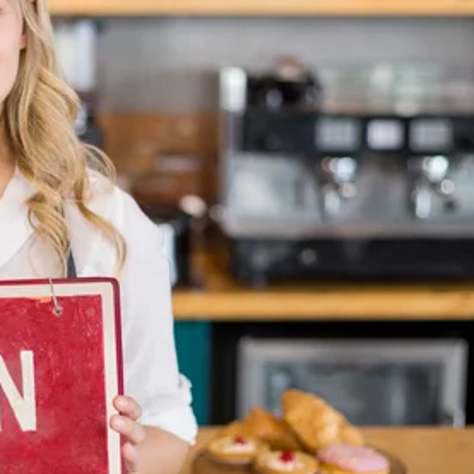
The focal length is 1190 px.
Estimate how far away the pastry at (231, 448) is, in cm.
186.0
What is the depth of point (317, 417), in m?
1.854
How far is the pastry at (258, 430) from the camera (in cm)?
191.1
